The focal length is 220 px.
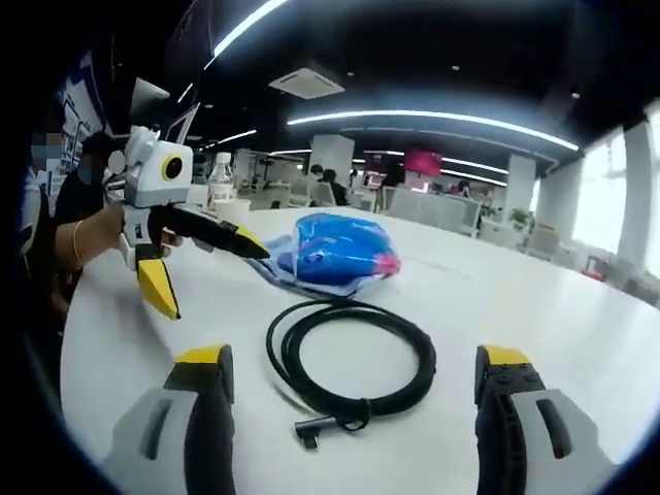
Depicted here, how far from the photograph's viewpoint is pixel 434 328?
8.86 inches

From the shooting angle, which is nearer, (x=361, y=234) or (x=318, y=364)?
(x=318, y=364)

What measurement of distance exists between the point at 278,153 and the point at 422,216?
4363mm

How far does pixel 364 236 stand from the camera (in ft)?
0.957

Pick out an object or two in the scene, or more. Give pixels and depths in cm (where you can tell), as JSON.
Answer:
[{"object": "bag", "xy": [335, 250], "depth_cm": 26.8}, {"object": "cup", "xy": [235, 208], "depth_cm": 33.7}, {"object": "cable", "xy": [351, 356]}, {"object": "clear bottle", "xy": [220, 180]}]

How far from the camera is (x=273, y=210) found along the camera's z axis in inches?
31.91

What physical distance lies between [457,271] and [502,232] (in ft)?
8.828

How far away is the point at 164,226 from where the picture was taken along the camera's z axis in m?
0.178

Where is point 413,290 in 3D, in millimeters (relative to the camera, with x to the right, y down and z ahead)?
(97, 60, 319)

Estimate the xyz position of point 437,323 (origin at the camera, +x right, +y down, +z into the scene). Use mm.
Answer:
(106, 87, 237)

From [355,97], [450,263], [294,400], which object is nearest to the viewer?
[294,400]

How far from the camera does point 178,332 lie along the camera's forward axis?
14.7 cm

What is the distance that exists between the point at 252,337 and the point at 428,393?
0.517 feet

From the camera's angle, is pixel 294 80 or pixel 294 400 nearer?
pixel 294 400

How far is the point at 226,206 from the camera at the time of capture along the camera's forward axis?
0.327 meters

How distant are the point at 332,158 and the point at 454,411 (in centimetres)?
488.8

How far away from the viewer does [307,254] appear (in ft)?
0.851

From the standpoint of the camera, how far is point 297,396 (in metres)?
0.124
